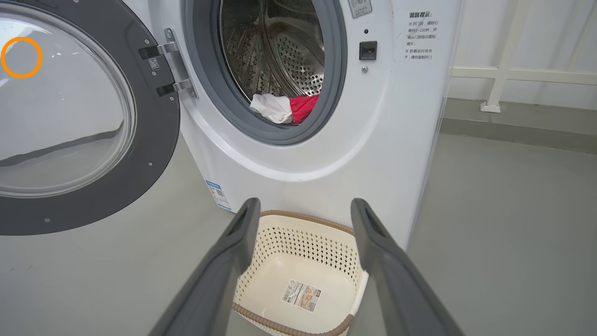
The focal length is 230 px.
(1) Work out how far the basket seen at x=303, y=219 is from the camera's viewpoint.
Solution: 54.6 centimetres
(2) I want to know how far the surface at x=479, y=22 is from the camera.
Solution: 93.0 centimetres
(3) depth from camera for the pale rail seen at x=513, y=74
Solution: 92.7 centimetres
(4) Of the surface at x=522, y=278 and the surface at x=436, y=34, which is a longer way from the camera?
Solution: The surface at x=522, y=278
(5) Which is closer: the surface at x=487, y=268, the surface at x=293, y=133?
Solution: The surface at x=293, y=133
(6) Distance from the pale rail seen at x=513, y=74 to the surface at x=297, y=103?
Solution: 106.1 centimetres
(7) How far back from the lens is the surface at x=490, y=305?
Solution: 46.3 centimetres
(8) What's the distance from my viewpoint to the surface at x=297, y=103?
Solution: 48.9 centimetres
